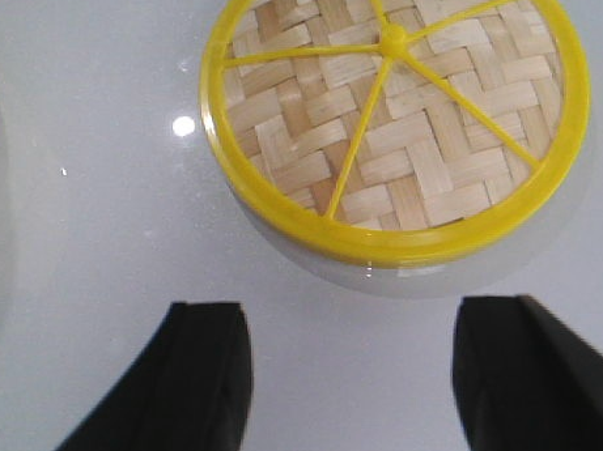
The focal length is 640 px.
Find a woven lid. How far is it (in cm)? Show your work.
Location: (394, 76)
Edge pixels: (230, 176), (561, 10)
Apparent size = sqrt((561 - 230)**2 + (176 - 10)**2) = 370 px
True size ~ 21.6 cm
Depth = focal length * true size / apparent size = 640 * 21.6 / 370 = 37.4 cm
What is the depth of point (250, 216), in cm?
35.3
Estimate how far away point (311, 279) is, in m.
0.337
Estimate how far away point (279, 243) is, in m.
0.345
